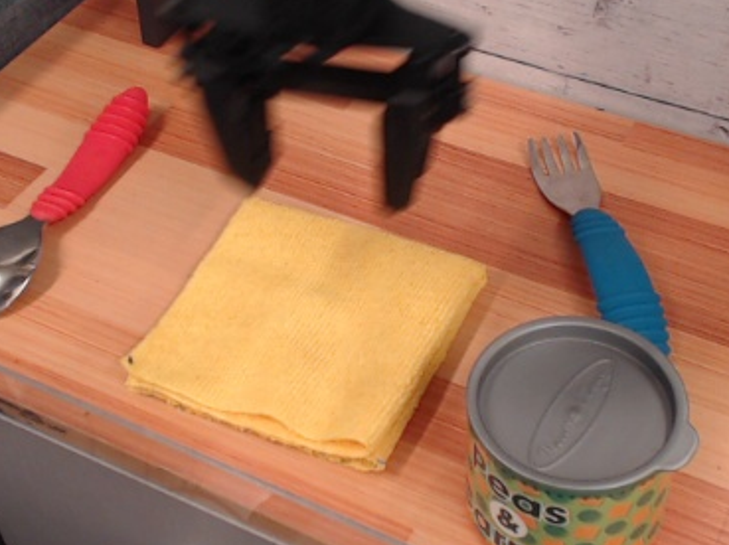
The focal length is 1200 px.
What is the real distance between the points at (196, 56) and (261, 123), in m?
0.043
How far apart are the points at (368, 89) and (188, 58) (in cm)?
6.4
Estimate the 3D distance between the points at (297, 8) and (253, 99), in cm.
5.3
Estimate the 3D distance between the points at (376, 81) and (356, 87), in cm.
0.8
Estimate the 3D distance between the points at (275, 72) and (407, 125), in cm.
5.0
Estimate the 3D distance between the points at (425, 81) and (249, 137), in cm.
7.4
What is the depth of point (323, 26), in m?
0.381
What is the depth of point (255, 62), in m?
0.405
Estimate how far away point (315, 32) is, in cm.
38.2
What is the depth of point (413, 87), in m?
0.385
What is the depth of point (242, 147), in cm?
42.0
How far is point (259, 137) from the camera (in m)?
0.435
